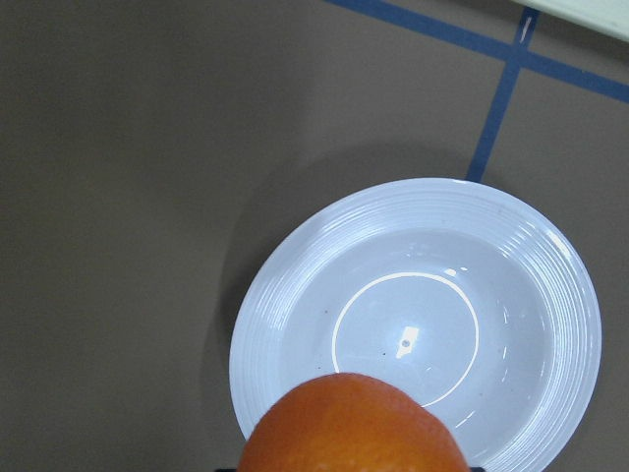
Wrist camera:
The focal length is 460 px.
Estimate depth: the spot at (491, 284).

28.3 centimeters.

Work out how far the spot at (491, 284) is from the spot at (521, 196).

6.2 centimeters.

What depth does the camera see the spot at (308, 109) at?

27.3 centimeters.

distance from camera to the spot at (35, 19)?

25.2 centimeters.

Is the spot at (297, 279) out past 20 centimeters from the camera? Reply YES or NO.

YES.

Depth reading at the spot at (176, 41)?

26.0 centimeters.

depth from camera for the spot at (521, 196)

29.5 centimeters.

